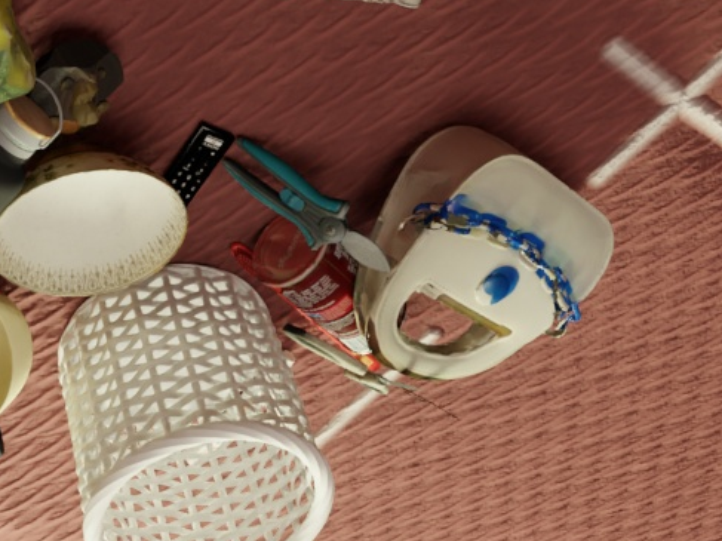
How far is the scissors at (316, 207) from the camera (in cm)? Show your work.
Edges: (225, 158), (390, 271)
Actual size parallel to the image plane ≈ 15.0 cm
Size in the image = √((390 − 225)² + (271 − 158)²) = 200 px
Focal length ≈ 1360 px
Distance from the camera = focal length × actual size / size in the image = 1360 × 15.0 / 200 = 102.0 cm
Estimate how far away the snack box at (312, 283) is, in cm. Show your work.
Edges: (235, 246), (375, 363)
Actual size parallel to the image plane ≈ 14.6 cm
Size in the image = √((375 − 235)² + (363 − 246)²) = 182 px
Distance from the camera = focal length × actual size / size in the image = 1360 × 14.6 / 182 = 109.1 cm
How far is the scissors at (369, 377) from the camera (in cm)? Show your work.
Edges: (283, 325), (456, 419)
Actual size parallel to the image plane ≈ 16.4 cm
Size in the image = √((456 − 283)² + (419 − 325)²) = 197 px
Distance from the camera = focal length × actual size / size in the image = 1360 × 16.4 / 197 = 113.2 cm
